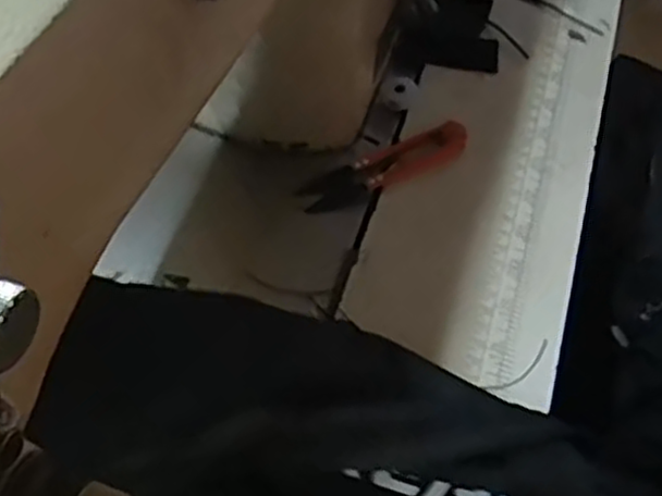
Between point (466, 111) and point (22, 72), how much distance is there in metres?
0.35

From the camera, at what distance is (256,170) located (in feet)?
1.47

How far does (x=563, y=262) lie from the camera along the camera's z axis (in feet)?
1.41

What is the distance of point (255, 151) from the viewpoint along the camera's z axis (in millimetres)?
453

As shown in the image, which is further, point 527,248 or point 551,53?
point 551,53

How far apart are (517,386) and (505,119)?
170mm

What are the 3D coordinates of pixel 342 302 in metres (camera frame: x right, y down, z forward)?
(0.006, 0.027, 0.402)

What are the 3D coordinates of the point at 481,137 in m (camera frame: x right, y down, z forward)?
(0.086, -0.063, 0.462)

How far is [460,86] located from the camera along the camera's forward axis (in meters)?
0.49

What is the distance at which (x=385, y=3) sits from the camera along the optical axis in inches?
17.45

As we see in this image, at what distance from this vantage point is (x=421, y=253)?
0.42 metres

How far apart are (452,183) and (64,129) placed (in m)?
0.30

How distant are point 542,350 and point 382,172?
129 millimetres

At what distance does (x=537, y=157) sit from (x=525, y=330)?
11.4 centimetres

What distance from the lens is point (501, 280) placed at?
16.30 inches

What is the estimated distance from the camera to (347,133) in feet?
1.48

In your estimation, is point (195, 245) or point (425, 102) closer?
point (195, 245)

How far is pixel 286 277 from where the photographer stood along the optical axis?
408 mm

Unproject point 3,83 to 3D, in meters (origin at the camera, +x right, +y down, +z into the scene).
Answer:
(-0.062, -0.031, 0.154)

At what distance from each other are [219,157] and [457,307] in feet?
0.51

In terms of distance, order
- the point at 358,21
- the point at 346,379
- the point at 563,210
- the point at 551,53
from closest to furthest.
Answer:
the point at 346,379
the point at 358,21
the point at 563,210
the point at 551,53

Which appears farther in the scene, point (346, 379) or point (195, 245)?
point (195, 245)

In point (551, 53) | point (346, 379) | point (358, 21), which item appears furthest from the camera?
point (551, 53)
